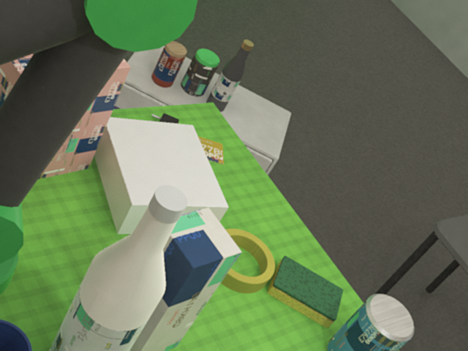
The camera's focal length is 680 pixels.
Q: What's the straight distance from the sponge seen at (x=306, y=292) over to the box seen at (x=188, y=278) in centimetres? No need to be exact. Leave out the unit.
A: 33
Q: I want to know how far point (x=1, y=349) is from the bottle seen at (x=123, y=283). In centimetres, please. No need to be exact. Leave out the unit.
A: 18
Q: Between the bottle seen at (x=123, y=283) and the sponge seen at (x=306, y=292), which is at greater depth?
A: sponge
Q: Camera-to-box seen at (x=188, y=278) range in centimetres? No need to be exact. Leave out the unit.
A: 70
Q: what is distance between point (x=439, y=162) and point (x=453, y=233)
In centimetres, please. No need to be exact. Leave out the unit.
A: 133
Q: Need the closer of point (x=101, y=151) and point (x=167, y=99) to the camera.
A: point (x=101, y=151)
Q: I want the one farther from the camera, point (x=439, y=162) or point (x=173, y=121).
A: point (x=439, y=162)
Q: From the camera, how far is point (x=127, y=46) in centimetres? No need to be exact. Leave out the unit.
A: 58
